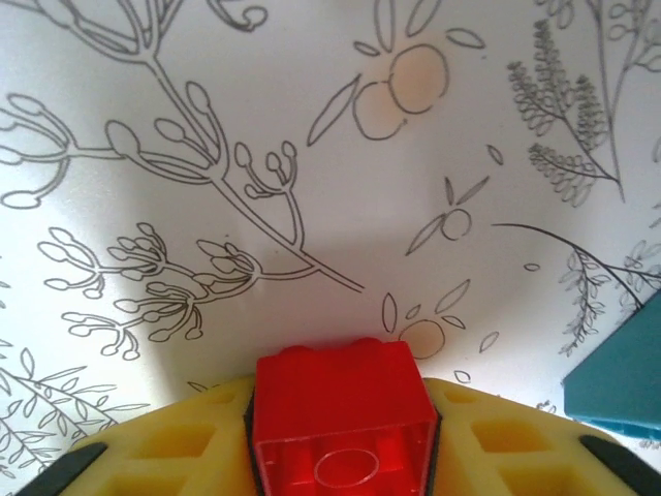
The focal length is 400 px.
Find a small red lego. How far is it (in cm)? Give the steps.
Position in the image: (345, 424)
Edges: (254, 417), (438, 417)
Size in pixels = 438 - 254 = 184 px
Actual size ≈ 3.3 cm
Distance from the camera = focal length * actual size / size in pixels = 400 * 3.3 / 184 = 7.2 cm
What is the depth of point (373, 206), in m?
0.07
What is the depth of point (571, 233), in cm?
8.7
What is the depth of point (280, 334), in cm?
8.6
